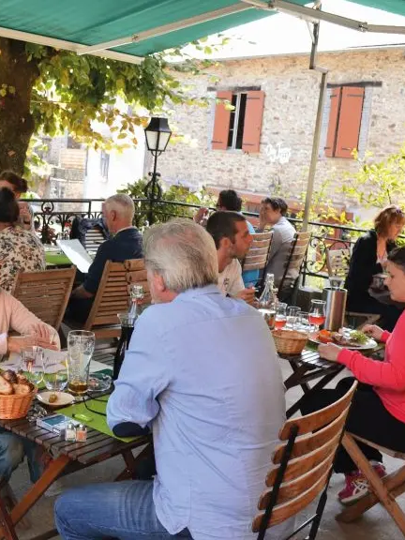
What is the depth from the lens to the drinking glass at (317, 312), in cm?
429.3
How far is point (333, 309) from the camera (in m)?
4.29
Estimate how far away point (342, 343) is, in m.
4.04
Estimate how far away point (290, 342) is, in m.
3.74
